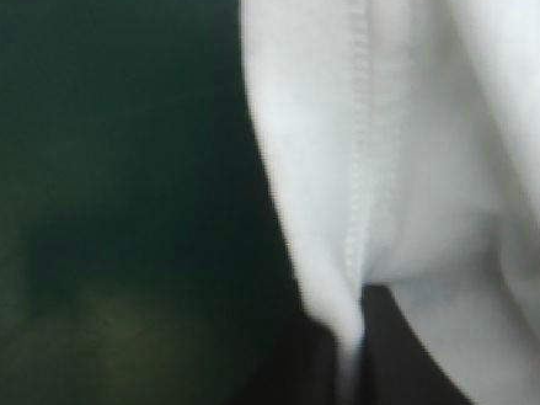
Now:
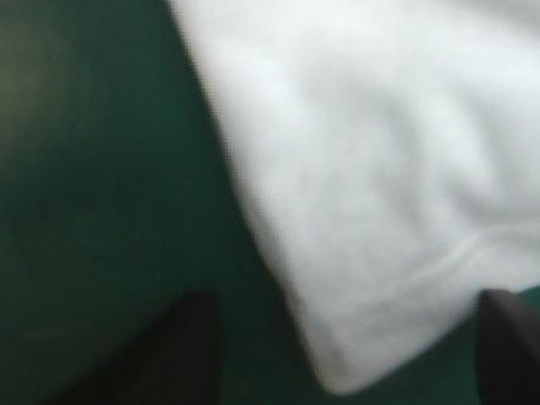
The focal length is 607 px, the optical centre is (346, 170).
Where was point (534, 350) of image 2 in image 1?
on the gripper
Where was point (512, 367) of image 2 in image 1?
on the gripper
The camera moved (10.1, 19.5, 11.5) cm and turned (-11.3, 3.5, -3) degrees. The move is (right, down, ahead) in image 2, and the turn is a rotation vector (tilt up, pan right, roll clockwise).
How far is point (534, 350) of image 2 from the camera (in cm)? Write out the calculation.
Match in image 1: it moves with the camera, so can't triangulate
Depth by eye: about 9.1 cm
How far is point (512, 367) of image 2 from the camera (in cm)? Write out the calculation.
Match in image 1: it moves with the camera, so can't triangulate
Depth by eye: about 9.8 cm
